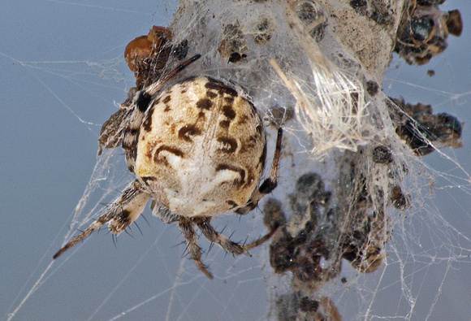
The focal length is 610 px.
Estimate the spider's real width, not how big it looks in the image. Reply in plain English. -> I'd estimate 9 mm.
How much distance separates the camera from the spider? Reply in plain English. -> I'd estimate 28 mm.
